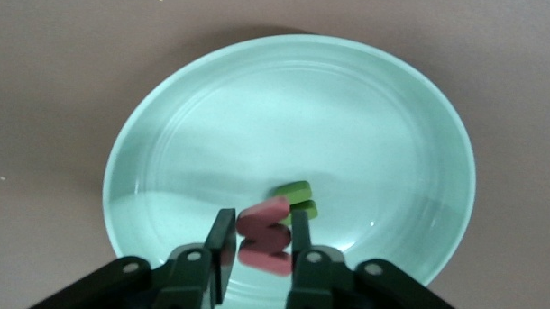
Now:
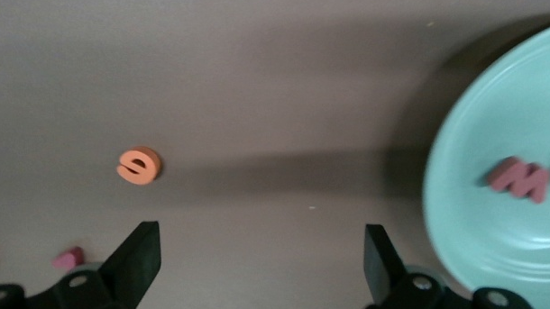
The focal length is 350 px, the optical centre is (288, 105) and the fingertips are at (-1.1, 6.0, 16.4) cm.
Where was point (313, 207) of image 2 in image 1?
[3, 178]
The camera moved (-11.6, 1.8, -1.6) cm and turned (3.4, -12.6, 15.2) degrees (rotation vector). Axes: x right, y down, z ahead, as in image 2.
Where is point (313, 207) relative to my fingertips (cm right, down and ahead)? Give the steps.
Match in image 1: (3, 178)
Lens distortion: small
Without the rotation = (3, 178) rotated by (-3.4, 12.6, -15.2) degrees = (135, 244)
Disparity in x = 135 - 313 = -178 px
Pixels from centre = 135 - 288 = -153 px
Depth = (focal length · move right - pixels from centre · move ahead) / disparity = (350 · (-11.6) - (-153) · (-1.6)) / (-178) = (-4060 - 244.8) / (-178) = -4304.8 / (-178) = 24.2 cm
Right of the camera = (x - centre x) · depth / focal length = (313 - 288) · 24.2 / 350 = 1.7 cm
Down from the camera = (y - centre y) · depth / focal length = (207 - 105) · 24.2 / 350 = 7.1 cm
Offset = (right, down, depth) - fingertips = (1.7, 7.1, 24.2) - (-1.1, 6.0, 16.4) = (2.8, 1.1, 7.8) cm
Is that point where the fingertips would close? no
